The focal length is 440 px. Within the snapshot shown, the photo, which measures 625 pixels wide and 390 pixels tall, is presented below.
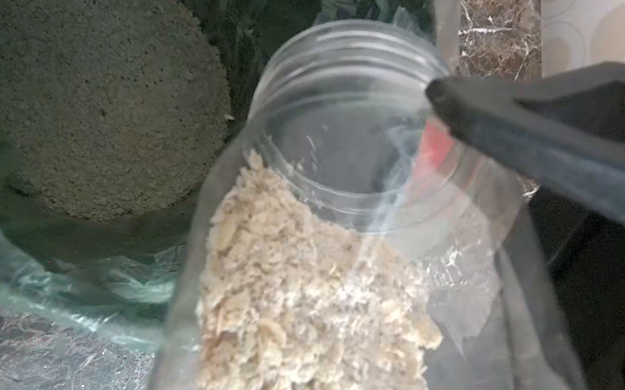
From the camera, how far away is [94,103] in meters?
0.327

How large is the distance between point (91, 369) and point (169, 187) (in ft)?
0.473

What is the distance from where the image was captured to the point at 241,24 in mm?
327

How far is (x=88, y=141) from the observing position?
326 millimetres

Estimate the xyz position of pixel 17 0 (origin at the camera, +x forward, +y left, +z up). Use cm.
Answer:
(30.6, 18.5, 11.6)

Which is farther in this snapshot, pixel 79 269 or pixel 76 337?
pixel 76 337

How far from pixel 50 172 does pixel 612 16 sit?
0.718 m

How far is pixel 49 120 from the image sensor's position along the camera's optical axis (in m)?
0.313

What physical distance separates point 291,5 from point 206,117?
13.6 cm

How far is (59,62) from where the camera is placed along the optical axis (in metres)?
0.316

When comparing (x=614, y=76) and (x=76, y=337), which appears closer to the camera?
(x=614, y=76)

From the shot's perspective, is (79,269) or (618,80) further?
(79,269)

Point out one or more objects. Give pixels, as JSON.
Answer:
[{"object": "open jar", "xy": [350, 224]}]

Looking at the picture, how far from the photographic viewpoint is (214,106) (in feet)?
1.229

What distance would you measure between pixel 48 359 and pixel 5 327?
3.6 cm

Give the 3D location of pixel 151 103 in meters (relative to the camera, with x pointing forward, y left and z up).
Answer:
(0.349, 0.118, 0.064)

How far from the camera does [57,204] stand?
31.9cm

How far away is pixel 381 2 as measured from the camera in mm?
201
